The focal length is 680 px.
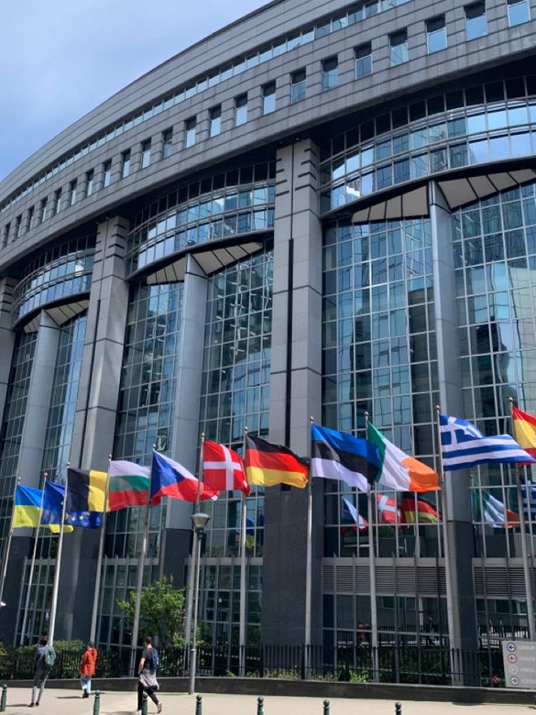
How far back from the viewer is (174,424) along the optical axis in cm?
4033

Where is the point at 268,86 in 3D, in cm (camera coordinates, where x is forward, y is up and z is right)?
(4127, 1641, 6)

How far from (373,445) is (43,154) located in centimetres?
4626

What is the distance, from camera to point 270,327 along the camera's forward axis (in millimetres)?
39657

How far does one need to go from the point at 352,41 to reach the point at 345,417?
20.9 m

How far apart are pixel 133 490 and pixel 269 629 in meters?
10.00

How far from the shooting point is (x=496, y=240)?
111 feet

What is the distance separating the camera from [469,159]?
33.8 m

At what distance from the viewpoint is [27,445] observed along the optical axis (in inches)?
1988

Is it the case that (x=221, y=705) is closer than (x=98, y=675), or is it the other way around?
(x=221, y=705)

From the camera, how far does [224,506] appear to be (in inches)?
1497

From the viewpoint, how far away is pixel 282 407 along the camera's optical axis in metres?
34.8

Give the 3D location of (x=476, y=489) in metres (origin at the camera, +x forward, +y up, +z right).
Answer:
(30.66, -5.99, 9.46)

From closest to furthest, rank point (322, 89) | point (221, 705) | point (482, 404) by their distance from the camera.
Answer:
point (221, 705) → point (482, 404) → point (322, 89)

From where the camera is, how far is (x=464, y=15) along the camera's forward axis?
34.6 m

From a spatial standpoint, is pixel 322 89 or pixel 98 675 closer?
pixel 98 675

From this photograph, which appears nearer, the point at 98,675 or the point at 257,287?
the point at 98,675

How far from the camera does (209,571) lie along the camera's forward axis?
3731 centimetres

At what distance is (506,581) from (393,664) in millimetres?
6868

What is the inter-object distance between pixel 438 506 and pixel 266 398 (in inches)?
477

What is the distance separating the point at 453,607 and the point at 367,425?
9.85m

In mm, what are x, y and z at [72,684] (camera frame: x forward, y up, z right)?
(26073, -12393, -7400)

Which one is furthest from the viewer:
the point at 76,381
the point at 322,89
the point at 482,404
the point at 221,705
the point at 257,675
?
the point at 76,381
